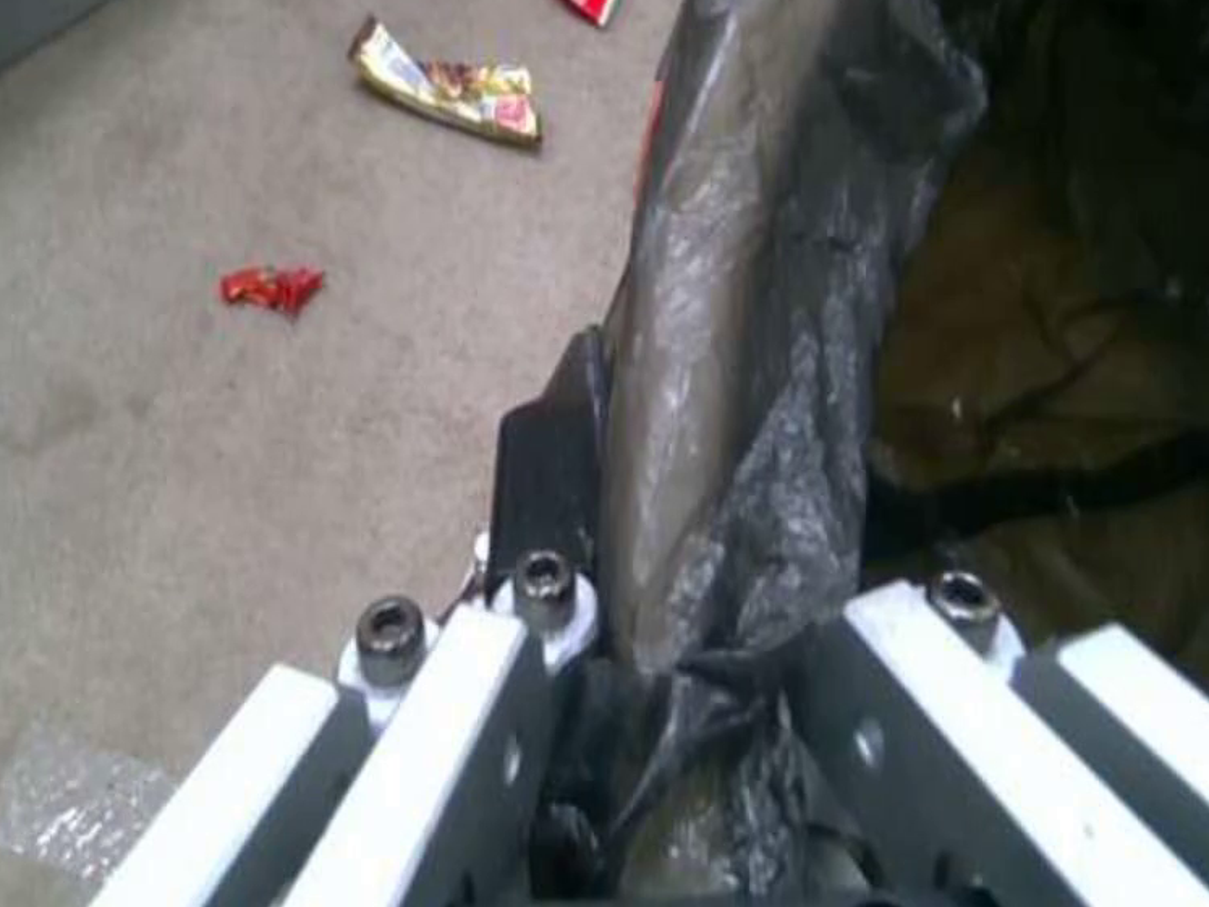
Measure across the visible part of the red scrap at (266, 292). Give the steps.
Actual span ~ 7.1 cm
Edges: (219, 292), (316, 292)
Span in the image = 316 - 219 = 97 px
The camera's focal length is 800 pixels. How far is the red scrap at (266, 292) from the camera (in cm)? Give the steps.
Distance from the camera = focal length * actual span / span in the image = 800 * 7.1 / 97 = 58.6 cm
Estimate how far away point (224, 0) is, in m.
0.82
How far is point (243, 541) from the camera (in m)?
0.47
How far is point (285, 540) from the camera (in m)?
0.48
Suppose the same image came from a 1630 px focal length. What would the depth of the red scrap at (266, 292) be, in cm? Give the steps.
Distance from the camera = focal length * actual span / span in the image = 1630 * 7.1 / 97 = 119.3 cm
